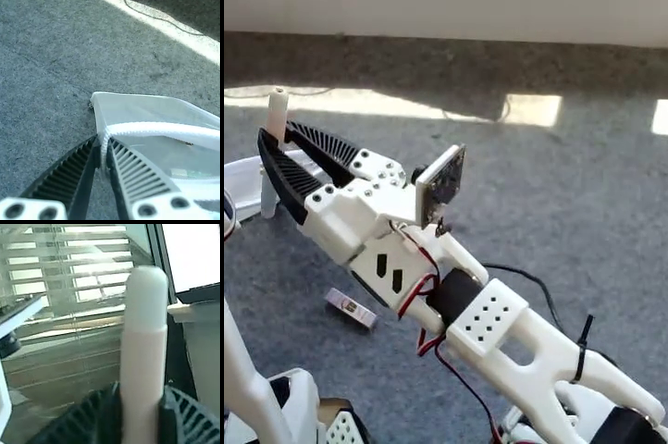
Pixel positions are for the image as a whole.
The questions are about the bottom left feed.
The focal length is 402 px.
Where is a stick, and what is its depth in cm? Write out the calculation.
Position in the image: (145, 338)
Endpoints: (121, 398), (159, 400)
Size in pixels = √((159 − 121)² + (400 − 398)²) = 38 px
Actual size ≈ 1.1 cm
Distance from the camera = focal length × actual size / size in pixels = 402 × 1.1 / 38 = 11.6 cm
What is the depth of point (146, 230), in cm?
75.2
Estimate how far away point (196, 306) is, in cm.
66.3
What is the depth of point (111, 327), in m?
0.72
